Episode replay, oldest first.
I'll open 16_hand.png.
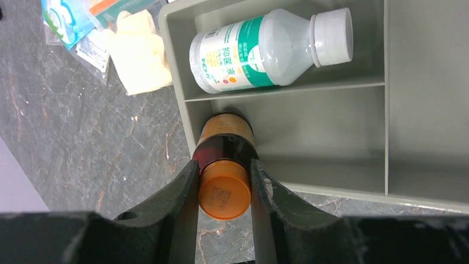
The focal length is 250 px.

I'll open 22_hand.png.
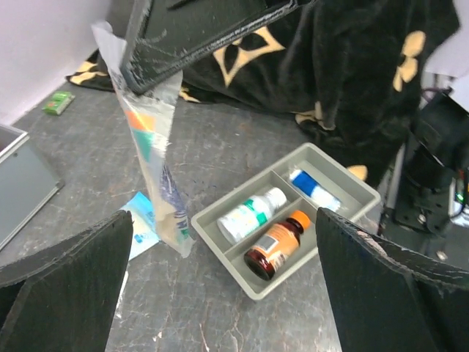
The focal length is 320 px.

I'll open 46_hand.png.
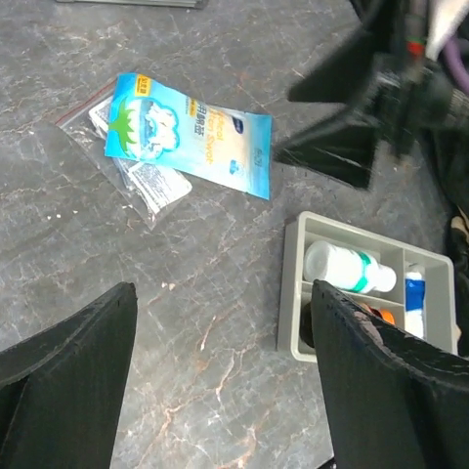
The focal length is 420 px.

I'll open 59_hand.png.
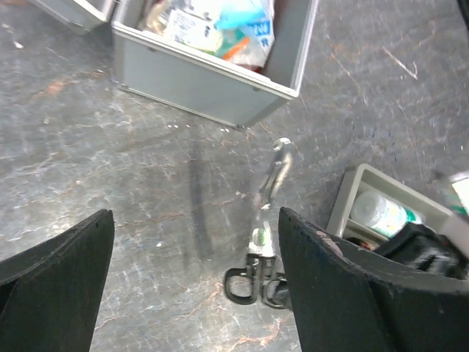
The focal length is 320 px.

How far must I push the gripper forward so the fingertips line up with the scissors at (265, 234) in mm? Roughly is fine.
50 millimeters
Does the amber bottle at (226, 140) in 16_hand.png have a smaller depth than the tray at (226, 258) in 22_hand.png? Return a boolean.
true
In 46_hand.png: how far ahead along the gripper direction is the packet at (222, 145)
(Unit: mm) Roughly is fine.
248 millimeters
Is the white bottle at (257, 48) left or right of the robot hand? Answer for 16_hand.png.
right
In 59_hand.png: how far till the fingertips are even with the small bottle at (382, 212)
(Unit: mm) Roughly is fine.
115 millimeters
